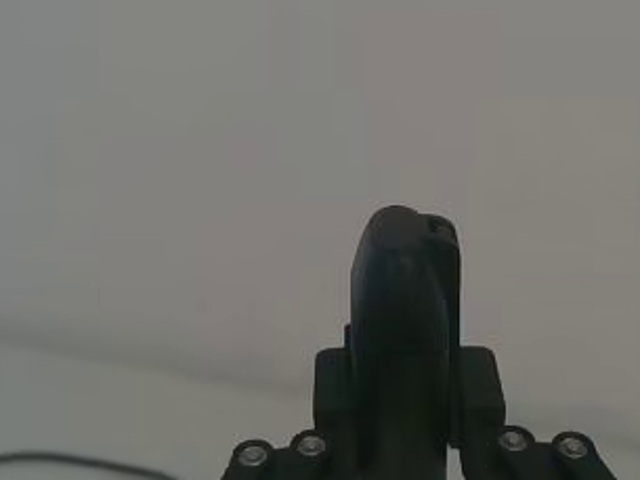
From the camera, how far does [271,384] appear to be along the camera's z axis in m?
0.666

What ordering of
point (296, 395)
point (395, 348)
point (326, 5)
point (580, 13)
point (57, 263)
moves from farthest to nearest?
point (57, 263) > point (296, 395) > point (326, 5) > point (580, 13) > point (395, 348)

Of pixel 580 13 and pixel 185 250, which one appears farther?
pixel 185 250

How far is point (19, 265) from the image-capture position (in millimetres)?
760

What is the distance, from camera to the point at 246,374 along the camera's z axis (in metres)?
0.695

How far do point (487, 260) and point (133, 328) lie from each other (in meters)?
0.319

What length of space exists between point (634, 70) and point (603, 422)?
26.5 cm

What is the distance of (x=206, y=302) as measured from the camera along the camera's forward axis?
70.3 cm

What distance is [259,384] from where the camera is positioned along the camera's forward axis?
0.664 metres

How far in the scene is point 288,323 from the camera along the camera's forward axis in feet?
2.236

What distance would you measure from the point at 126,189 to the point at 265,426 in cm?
23.2

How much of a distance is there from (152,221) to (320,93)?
18.9 cm

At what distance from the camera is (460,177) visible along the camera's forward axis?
1.935 feet

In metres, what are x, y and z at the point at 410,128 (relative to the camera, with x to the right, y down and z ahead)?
(0.065, -0.081, 0.592)

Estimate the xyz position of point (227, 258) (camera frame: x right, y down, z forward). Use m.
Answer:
(-0.075, 0.015, 0.682)

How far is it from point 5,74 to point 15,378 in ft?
0.824

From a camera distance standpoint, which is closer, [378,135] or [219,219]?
[378,135]

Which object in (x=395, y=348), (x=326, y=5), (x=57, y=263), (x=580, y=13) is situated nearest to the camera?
(x=395, y=348)

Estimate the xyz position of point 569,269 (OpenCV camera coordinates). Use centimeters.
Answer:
(17.9, 2.1, 58.5)

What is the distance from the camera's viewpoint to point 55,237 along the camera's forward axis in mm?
736

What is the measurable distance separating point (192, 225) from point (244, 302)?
0.252ft

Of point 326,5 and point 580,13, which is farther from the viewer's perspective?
point 326,5

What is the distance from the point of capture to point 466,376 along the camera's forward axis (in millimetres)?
164
